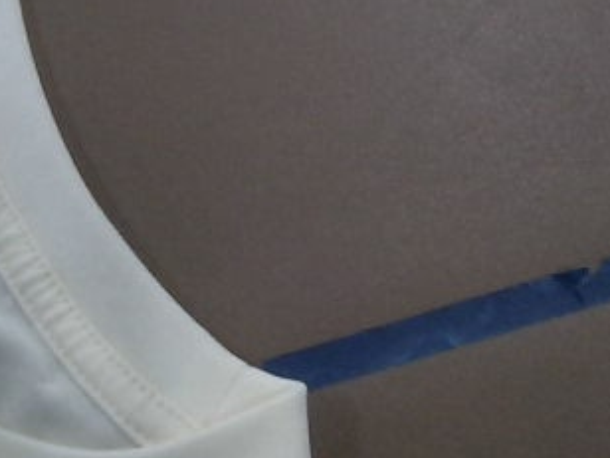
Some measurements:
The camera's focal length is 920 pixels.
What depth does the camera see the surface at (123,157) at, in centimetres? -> 22.6
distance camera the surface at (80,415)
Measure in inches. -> 7.8
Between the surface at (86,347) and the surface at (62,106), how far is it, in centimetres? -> 6.6
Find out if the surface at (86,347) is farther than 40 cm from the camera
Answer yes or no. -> no
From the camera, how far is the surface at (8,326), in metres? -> 0.210
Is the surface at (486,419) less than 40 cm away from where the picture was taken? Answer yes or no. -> yes
